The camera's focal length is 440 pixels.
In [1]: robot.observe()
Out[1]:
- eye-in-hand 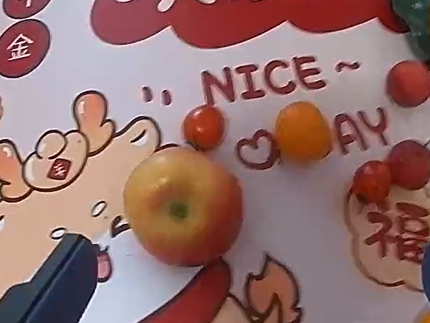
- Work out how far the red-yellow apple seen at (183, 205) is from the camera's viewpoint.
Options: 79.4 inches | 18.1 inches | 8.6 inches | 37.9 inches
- 8.6 inches
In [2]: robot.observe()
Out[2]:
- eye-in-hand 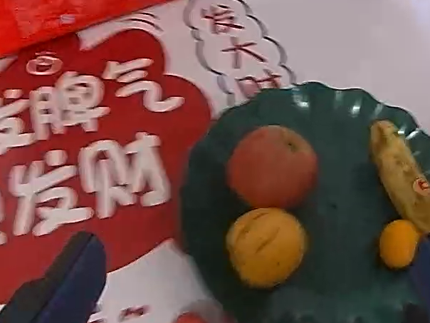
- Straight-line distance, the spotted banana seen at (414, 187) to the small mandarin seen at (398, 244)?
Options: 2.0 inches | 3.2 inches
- 2.0 inches
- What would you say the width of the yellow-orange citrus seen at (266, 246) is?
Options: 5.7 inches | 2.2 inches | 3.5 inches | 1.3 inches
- 2.2 inches
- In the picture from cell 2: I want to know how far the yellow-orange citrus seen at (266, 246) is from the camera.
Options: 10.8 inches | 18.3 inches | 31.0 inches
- 10.8 inches
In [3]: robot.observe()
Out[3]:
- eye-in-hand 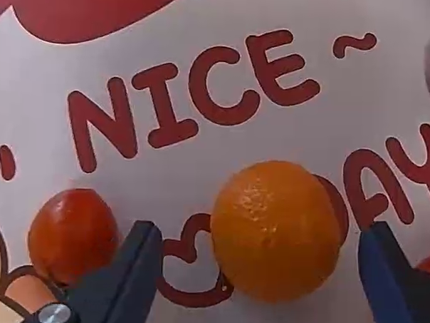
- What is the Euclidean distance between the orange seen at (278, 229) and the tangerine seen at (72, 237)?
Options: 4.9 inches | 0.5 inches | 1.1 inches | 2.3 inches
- 2.3 inches
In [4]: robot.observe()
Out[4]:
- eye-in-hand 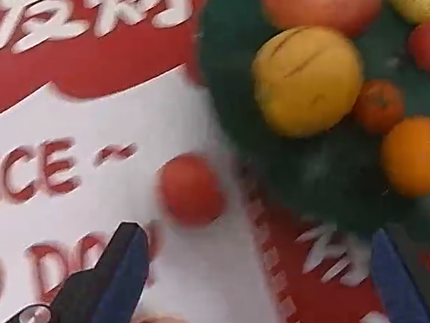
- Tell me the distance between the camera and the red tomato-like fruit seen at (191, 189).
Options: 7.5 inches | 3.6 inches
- 7.5 inches
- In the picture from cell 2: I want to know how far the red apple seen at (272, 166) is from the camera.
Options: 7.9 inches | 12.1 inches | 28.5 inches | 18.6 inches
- 12.1 inches
